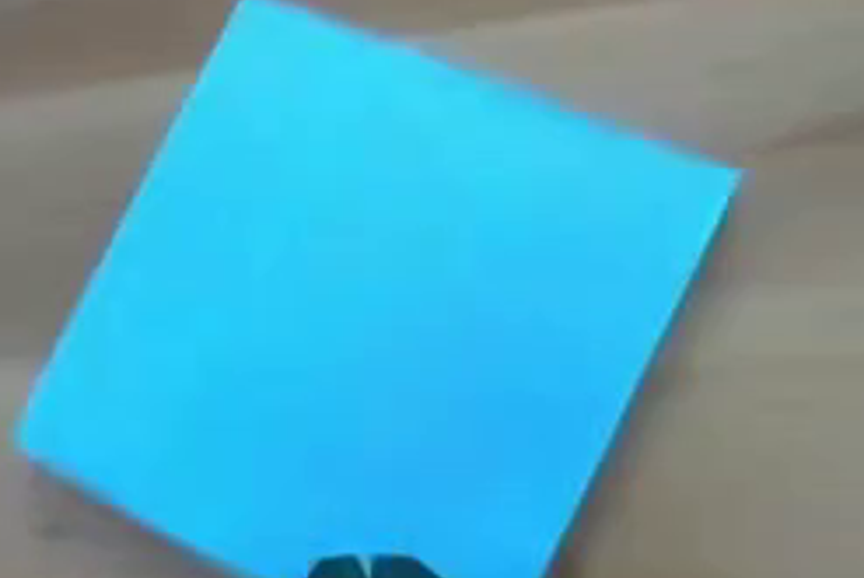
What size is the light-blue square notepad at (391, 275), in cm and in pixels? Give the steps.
Real size ≈ 7.8 cm
Opposite edges: (242, 575), (489, 80)
Apparent size = √((489 - 242)² + (575 - 80)²) = 553 px
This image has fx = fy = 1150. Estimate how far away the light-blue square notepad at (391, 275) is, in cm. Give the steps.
Depth = focal length · real size / apparent size = 1150 · 7.8 / 553 = 16.2 cm
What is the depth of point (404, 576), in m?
0.101
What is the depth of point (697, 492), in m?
0.154
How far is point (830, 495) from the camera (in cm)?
15.0
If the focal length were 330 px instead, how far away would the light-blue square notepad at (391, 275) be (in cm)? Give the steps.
Depth = focal length · real size / apparent size = 330 · 7.8 / 553 = 4.7 cm
